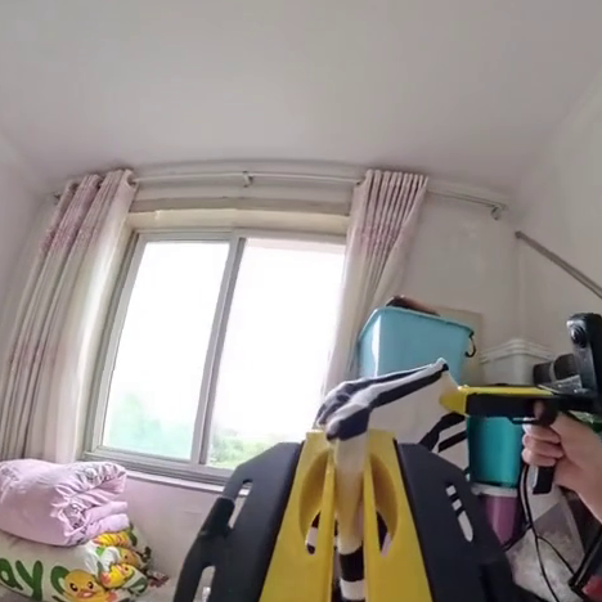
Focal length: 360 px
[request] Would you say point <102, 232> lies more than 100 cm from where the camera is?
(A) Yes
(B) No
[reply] (A) Yes
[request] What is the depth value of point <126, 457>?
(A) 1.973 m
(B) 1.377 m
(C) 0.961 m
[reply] (A) 1.973 m
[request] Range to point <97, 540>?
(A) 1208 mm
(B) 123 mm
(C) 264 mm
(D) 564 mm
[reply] (A) 1208 mm
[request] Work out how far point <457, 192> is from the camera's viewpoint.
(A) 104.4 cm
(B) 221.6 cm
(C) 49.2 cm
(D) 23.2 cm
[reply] (B) 221.6 cm
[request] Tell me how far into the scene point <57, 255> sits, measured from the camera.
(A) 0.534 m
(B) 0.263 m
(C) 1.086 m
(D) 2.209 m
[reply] (D) 2.209 m
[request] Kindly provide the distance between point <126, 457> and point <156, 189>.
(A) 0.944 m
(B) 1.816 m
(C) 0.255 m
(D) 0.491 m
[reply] (B) 1.816 m
